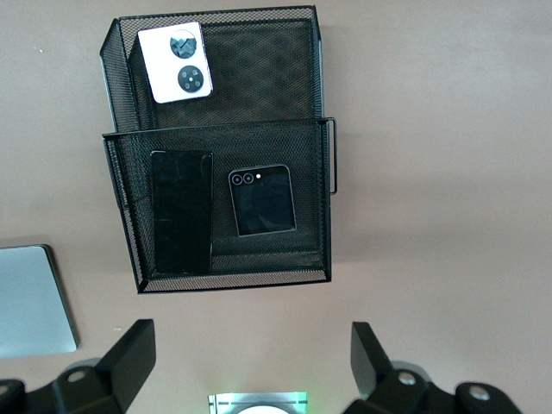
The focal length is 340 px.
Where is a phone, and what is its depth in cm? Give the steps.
Location: (181, 172)
Edge pixels: (153, 211), (211, 212)
Apparent size = √((211 − 153)² + (212 − 211)²) = 58 px
Real size ≈ 7.2 cm
Depth = focal length × real size / apparent size = 340 × 7.2 / 58 = 42.2 cm
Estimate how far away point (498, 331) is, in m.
0.622
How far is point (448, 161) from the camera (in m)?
0.529
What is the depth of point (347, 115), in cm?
50.7
